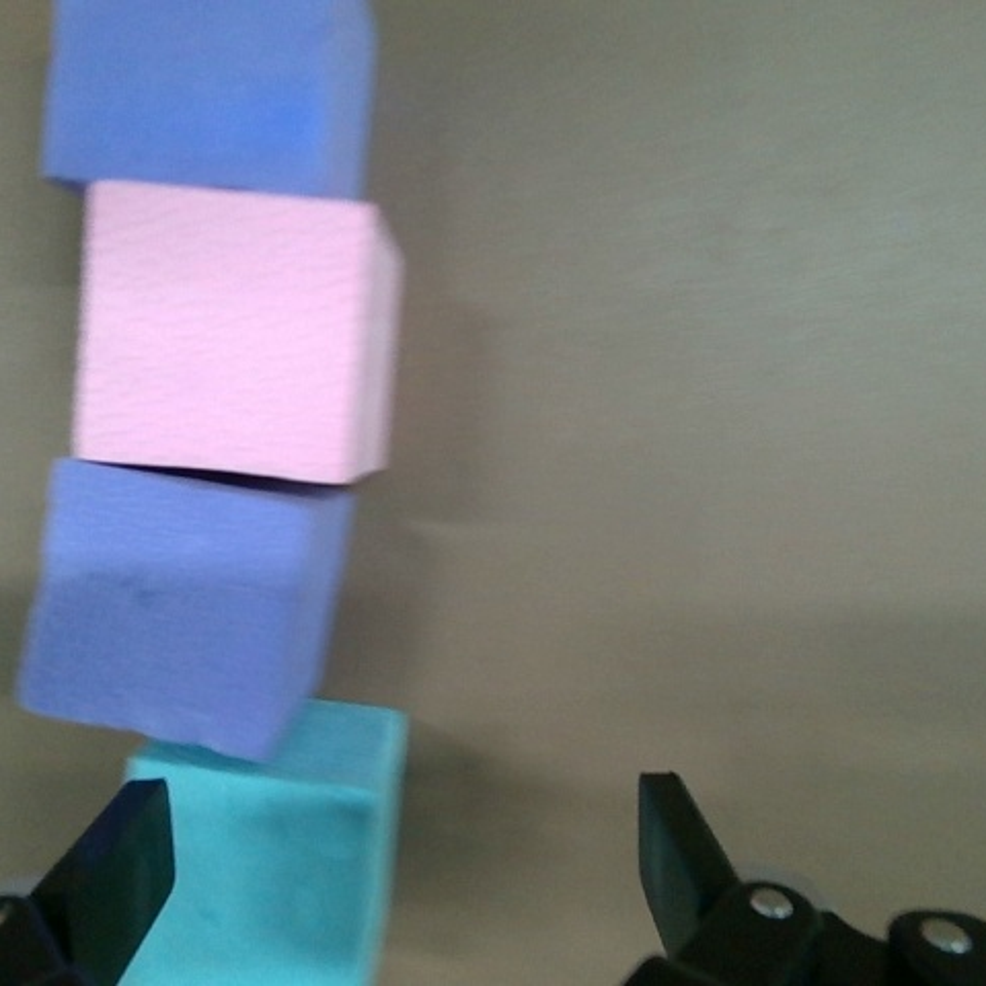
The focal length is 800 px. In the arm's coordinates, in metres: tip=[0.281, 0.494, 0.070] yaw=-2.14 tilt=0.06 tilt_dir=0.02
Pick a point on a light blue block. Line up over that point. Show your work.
Light blue block: at (284, 843)
Spot straight below the gripper: (430, 682)
Gap right in the picture ≈ -0.029 m
Gap up in the picture ≈ -0.019 m
Picture right, in the arm's axes = (cos(yaw), sin(yaw)) = (cos(-2.14), sin(-2.14)) = (-0.539, -0.842)
Picture up, in the arm's axes = (-sin(yaw), cos(yaw)) = (0.842, -0.539)
Move = gap right × picture right + gap up × picture up = -0.029 × (-0.539, -0.842) + (-0.019) × (0.842, -0.539) = (0.000, 0.035) m
Target = tip + move = (0.281, 0.494) + (0.000, 0.035) = (0.281, 0.529) m
Length of the move = √(0.000² + 0.035²) = 0.035 m
Already lined up (within 0.02 m)? 0.035 ≥ 0.02, so no
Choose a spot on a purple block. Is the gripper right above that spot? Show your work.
Purple block: at (179, 627)
Spot straight below the gripper: (430, 682)
Gap right in the picture ≈ -0.050 m
Gap up in the picture ≈ 0.031 m
Picture right, in the arm's axes = (cos(yaw), sin(yaw)) = (cos(-2.14), sin(-2.14)) = (-0.539, -0.842)
Picture up, in the arm's axes = (-sin(yaw), cos(yaw)) = (0.842, -0.539)
Move = gap right × picture right + gap up × picture up = -0.050 × (-0.539, -0.842) + 0.031 × (0.842, -0.539) = (0.053, 0.025) m
Target = tip + move = (0.281, 0.494) + (0.053, 0.025) = (0.334, 0.519) m
Length of the move = √(0.053² + 0.025²) = 0.059 m
Lined up (within 0.02 m)? 0.059 ≥ 0.02, so no
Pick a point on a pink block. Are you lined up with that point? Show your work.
Pink block: at (239, 309)
Spot straight below the gripper: (430, 682)
Gap right in the picture ≈ -0.034 m
Gap up in the picture ≈ 0.098 m
Picture right, in the arm's axes = (cos(yaw), sin(yaw)) = (cos(-2.14), sin(-2.14)) = (-0.539, -0.842)
Picture up, in the arm's axes = (-sin(yaw), cos(yaw)) = (0.842, -0.539)
Move = gap right × picture right + gap up × picture up = -0.034 × (-0.539, -0.842) + 0.098 × (0.842, -0.539) = (0.101, -0.024) m
Target = tip + move = (0.281, 0.494) + (0.101, -0.024) = (0.382, 0.470) m
Length of the move = √(0.101² + (-0.024)²) = 0.104 m
Lined up (within 0.02 m)? 0.104 ≥ 0.02, so no
